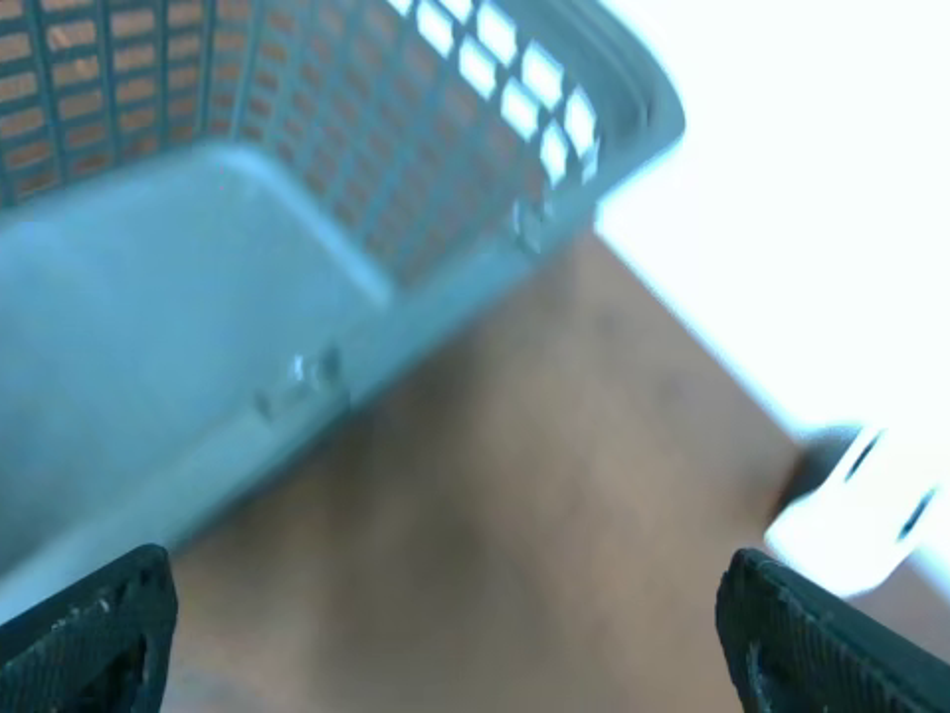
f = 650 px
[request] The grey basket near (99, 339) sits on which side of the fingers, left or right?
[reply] left
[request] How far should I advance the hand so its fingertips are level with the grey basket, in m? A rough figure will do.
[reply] 0.30
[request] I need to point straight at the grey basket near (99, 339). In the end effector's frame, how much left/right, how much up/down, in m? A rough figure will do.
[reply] left: 0.22; down: 0.10
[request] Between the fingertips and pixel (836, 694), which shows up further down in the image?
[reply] pixel (836, 694)
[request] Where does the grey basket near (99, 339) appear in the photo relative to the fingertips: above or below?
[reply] above
